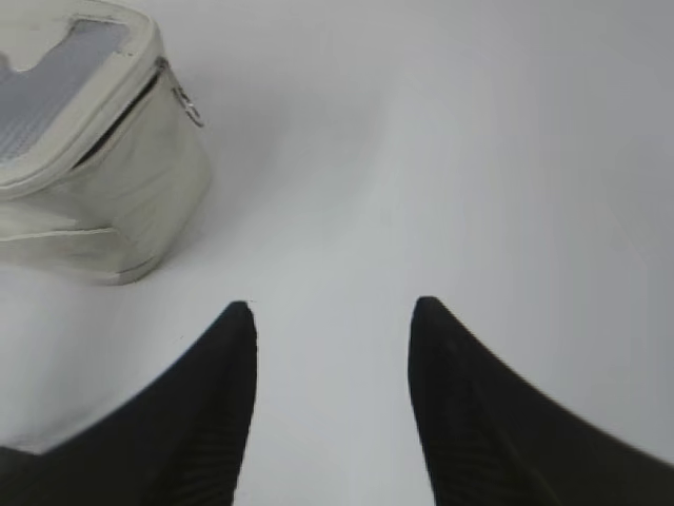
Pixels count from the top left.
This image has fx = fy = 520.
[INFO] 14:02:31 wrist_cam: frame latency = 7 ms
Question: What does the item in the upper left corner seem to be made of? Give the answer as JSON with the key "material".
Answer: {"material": "fabric"}

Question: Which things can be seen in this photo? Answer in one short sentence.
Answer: A pale zipped bag or case and two dark gripper fingers are in view over a plain white surface.

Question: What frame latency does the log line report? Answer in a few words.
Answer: 7 ms

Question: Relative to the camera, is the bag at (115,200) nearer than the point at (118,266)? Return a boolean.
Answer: True

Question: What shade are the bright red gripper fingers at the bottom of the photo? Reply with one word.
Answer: Black

